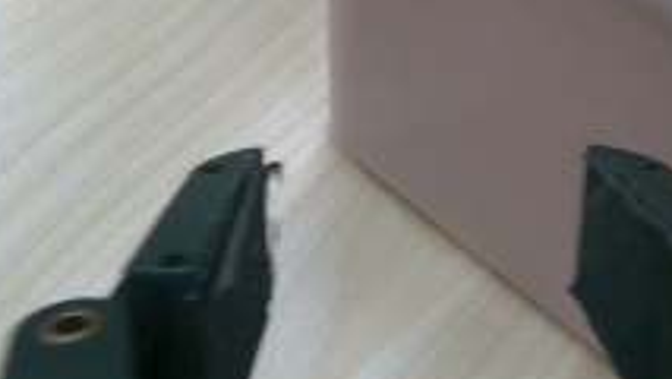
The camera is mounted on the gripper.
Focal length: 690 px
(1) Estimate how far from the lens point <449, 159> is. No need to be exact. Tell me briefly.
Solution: Roughly 0.18 m from the viewpoint.
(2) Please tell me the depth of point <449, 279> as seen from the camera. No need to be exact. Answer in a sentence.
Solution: Its depth is about 0.21 m.
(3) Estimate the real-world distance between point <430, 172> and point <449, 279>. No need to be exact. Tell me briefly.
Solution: Around 0.04 m.
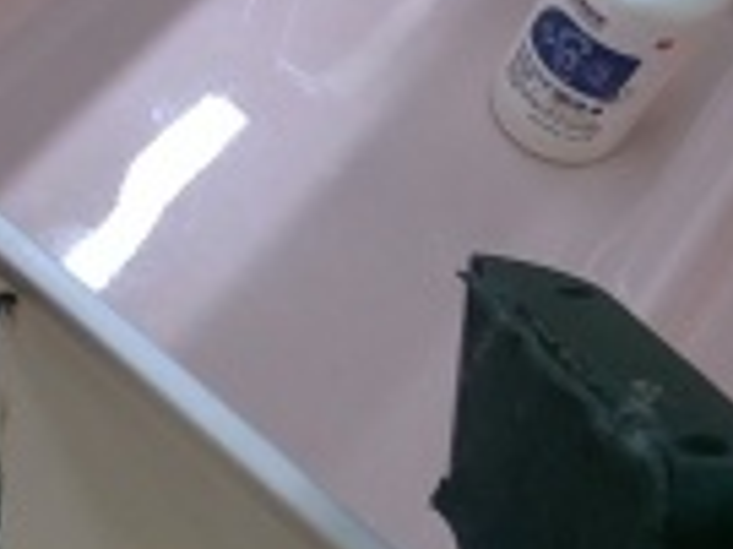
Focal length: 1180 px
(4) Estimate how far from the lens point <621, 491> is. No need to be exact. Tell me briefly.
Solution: Roughly 0.08 m from the viewpoint.
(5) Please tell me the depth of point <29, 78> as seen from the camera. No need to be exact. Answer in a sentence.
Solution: Its depth is about 0.24 m.
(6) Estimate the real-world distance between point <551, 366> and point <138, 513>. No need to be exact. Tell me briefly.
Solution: Around 0.05 m.
